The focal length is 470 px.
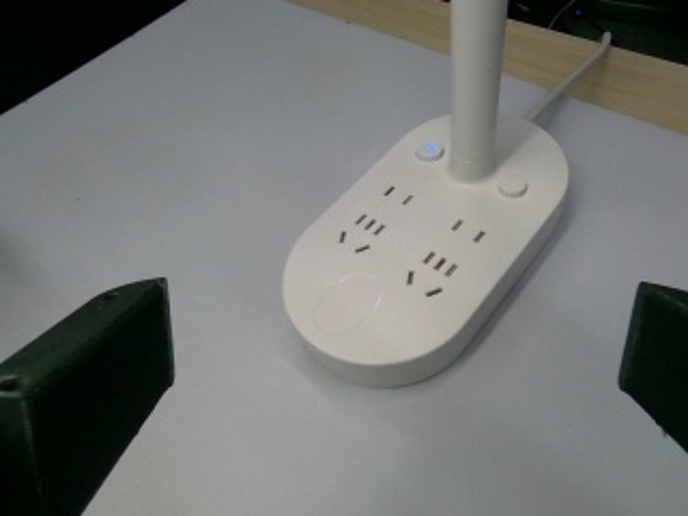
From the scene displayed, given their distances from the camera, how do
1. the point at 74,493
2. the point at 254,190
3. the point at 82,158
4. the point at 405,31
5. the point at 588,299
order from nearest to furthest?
the point at 74,493, the point at 588,299, the point at 254,190, the point at 82,158, the point at 405,31

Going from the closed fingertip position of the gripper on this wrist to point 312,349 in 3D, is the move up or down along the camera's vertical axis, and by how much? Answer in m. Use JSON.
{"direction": "down", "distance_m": 0.036}

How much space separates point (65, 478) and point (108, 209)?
1.030 ft

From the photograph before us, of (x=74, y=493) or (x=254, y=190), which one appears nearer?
(x=74, y=493)

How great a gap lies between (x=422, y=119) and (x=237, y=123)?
0.476 ft

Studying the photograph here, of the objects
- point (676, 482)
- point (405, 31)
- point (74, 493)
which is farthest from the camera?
point (405, 31)

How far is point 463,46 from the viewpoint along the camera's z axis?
189 millimetres

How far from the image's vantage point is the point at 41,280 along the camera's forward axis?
0.311 m

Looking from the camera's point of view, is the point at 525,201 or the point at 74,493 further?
the point at 525,201

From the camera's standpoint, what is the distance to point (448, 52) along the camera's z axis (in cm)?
39.3

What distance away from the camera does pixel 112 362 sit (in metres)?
0.072

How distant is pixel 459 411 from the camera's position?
0.211 metres

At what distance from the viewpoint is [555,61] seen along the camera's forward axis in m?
0.370

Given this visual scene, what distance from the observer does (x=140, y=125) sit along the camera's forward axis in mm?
392

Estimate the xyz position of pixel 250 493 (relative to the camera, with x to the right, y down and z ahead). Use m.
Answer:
(-0.042, 0.106, 0.209)

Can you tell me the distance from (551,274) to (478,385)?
73mm

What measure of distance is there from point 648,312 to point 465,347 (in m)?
0.145

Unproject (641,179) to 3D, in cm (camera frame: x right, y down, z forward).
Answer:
(17.1, -4.5, 26.5)

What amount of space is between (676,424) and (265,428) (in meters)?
0.182

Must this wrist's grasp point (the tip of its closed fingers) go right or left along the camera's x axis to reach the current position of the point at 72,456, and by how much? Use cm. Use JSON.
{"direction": "left", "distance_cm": 4.7}

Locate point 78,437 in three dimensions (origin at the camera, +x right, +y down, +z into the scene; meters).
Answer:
(-0.037, 0.025, 0.065)

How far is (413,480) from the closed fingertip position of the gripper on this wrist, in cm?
12.5

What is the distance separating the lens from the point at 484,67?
195 millimetres

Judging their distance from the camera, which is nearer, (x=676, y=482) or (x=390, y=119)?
(x=676, y=482)

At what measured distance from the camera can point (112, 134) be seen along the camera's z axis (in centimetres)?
39.3

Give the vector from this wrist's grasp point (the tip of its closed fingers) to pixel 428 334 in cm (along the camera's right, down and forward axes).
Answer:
(2.7, 2.7, 9.2)

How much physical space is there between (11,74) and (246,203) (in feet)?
1.357
